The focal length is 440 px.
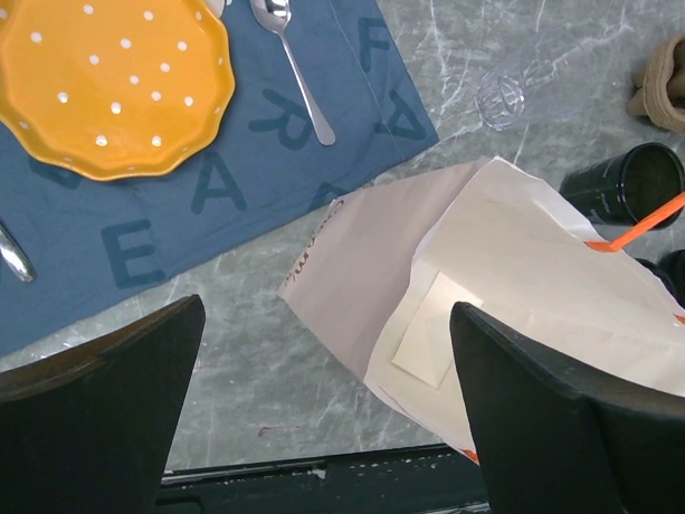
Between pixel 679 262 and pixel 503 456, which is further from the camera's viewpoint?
pixel 679 262

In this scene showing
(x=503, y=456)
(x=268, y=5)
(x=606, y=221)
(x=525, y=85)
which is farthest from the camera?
(x=525, y=85)

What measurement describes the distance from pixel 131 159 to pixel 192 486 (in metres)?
0.304

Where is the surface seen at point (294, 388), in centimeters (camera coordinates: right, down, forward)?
(-4.8, 13.0, 43.5)

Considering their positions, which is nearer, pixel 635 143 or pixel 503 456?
pixel 503 456

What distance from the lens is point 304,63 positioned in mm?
428

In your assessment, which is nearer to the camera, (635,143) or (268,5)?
(268,5)

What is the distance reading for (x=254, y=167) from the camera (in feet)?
1.365

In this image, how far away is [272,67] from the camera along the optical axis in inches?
16.49

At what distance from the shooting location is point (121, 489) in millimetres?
97

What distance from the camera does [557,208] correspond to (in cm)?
18.9

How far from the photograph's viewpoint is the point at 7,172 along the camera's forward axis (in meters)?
0.355

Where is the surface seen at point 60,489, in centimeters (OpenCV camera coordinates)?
(-5.0, 4.1, 7.7)

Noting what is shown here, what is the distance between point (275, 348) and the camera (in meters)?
0.429

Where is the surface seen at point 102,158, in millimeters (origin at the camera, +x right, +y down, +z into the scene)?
(-205, -84, 370)

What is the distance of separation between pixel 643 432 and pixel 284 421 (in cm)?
41.5

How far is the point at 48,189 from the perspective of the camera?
364 millimetres

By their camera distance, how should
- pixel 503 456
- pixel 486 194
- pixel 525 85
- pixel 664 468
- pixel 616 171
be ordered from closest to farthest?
1. pixel 664 468
2. pixel 503 456
3. pixel 486 194
4. pixel 616 171
5. pixel 525 85

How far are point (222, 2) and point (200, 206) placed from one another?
7.46 inches

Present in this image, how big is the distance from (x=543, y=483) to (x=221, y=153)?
1.264 feet

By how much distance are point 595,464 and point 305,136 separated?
402 mm

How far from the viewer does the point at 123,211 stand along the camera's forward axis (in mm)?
382

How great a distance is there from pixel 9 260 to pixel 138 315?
109 mm
